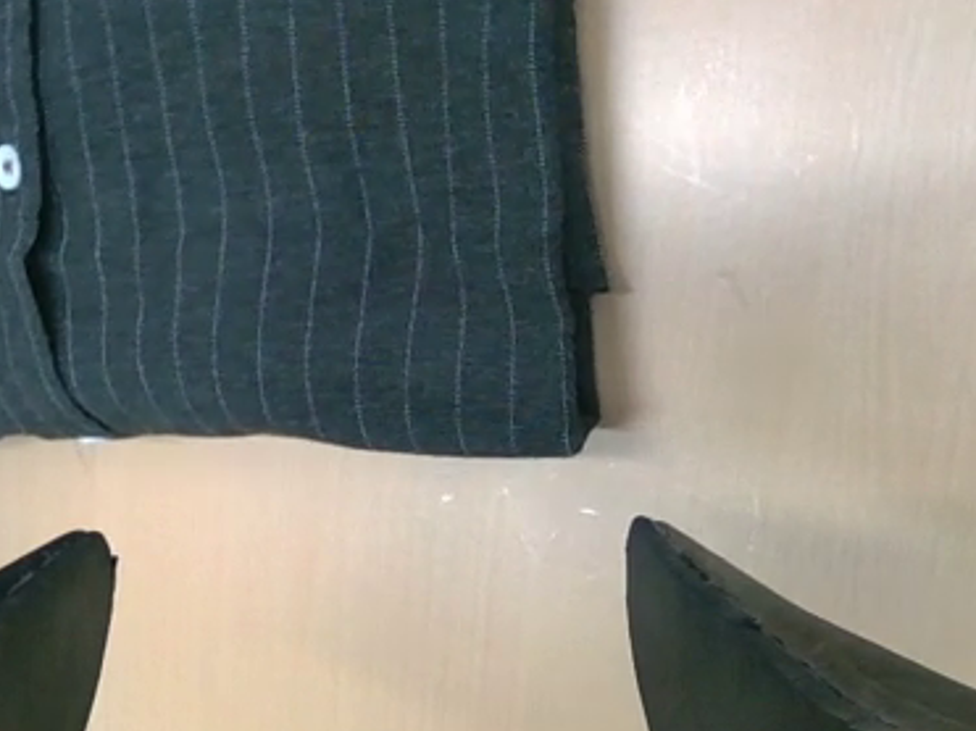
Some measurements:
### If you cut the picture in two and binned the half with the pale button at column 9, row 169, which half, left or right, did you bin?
left

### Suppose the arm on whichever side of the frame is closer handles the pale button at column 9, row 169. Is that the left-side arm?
yes

